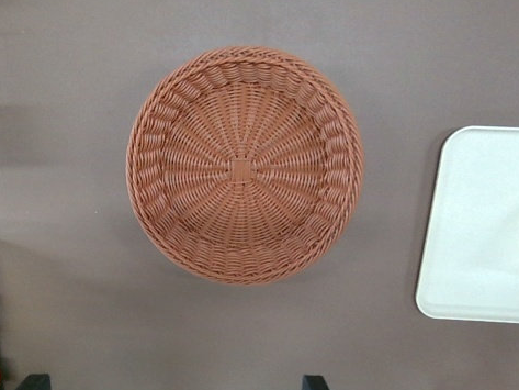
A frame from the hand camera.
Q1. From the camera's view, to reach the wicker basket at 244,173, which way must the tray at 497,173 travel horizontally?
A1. left

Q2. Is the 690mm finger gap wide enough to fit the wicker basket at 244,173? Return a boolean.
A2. true

